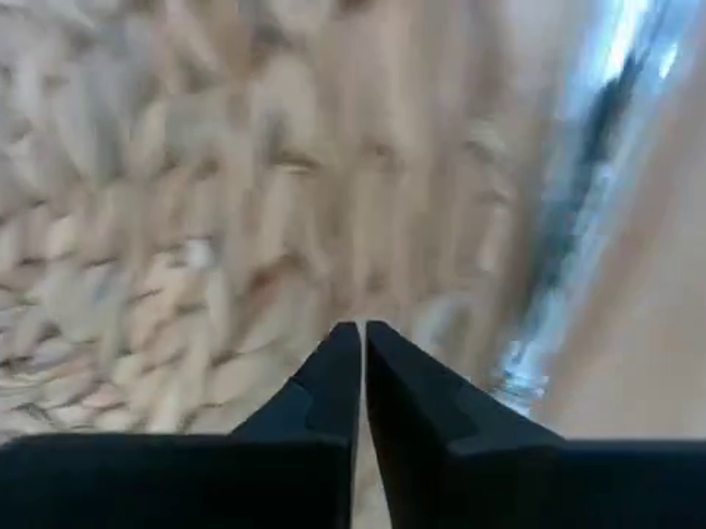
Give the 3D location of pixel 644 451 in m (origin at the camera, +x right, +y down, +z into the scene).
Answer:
(0.021, 0.014, 0.037)

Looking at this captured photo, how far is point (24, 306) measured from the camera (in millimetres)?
193

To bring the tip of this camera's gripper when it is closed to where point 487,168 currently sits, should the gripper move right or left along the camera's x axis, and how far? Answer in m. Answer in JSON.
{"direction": "right", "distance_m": 0.039}

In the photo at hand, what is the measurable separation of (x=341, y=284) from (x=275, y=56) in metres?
0.075

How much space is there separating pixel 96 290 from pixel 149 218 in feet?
0.136

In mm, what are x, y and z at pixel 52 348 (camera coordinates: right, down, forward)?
(-131, 37, 195)

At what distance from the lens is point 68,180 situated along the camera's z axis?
17.3cm

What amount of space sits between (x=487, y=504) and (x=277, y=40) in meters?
0.140

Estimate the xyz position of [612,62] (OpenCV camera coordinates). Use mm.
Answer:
(69, -54, 133)

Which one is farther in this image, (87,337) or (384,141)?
(87,337)

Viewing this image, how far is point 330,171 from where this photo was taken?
15.2 cm

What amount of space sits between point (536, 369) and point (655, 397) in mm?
37

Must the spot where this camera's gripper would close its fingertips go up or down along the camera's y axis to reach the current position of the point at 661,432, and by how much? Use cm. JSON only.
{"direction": "down", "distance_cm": 3.4}

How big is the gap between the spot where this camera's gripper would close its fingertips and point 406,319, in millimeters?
53

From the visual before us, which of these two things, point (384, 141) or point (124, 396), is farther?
point (124, 396)

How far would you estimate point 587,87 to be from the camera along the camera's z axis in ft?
0.445

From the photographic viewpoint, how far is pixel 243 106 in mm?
152

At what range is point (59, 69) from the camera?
0.533ft

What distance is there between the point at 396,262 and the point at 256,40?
0.082 metres

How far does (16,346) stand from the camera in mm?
200

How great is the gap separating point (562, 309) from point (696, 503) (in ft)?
0.397

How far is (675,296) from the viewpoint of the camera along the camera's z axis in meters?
0.149

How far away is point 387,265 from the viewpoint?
0.514 feet

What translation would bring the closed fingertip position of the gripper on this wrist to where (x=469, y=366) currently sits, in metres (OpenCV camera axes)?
(0.038, 0.014, 0.051)
